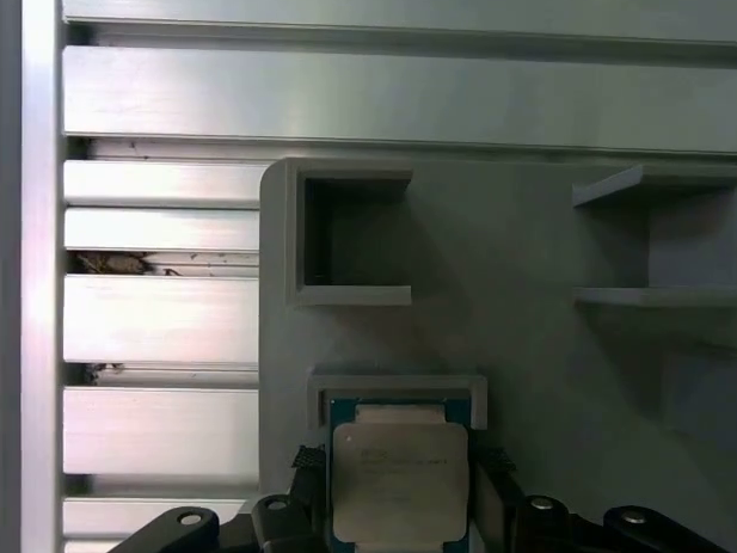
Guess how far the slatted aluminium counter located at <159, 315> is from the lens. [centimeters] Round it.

17 centimeters

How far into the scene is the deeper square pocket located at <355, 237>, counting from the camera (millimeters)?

161 millimeters

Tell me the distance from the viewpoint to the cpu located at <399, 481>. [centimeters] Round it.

15 centimeters

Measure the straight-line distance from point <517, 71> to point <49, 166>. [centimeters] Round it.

17 centimeters

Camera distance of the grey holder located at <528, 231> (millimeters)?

161 millimeters

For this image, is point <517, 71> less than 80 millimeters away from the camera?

no

